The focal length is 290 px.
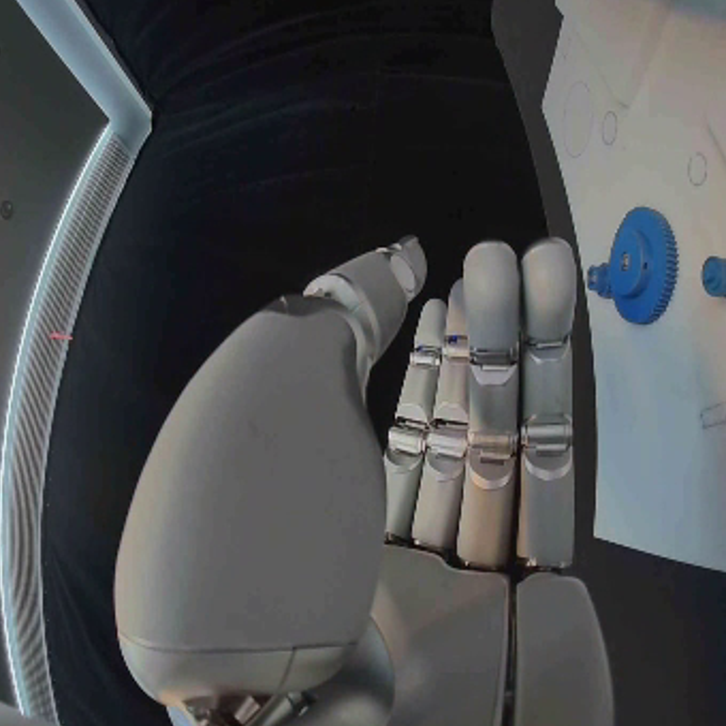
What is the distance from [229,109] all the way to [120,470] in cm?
113.5

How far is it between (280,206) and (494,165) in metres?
0.556

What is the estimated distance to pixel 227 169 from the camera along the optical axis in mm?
826

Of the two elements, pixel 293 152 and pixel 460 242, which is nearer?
pixel 460 242

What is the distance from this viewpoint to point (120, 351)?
85.3 centimetres

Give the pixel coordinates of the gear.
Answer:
[643,263]

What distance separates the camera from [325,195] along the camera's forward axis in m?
0.702

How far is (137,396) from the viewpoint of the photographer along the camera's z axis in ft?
2.611

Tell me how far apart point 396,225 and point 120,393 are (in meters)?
1.025

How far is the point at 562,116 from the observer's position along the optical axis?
0.228m

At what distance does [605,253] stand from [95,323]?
156.0 centimetres

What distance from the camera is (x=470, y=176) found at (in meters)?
0.603

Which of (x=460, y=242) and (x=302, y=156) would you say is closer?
(x=460, y=242)

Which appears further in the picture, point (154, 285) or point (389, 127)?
point (154, 285)

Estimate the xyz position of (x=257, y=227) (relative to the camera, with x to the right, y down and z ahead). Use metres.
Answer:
(-0.295, -0.307, 0.751)

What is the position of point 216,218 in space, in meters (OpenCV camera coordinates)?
(-0.458, -0.368, 0.805)

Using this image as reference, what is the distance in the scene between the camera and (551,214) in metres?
0.294

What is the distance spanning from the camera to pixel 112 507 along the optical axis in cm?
76.9
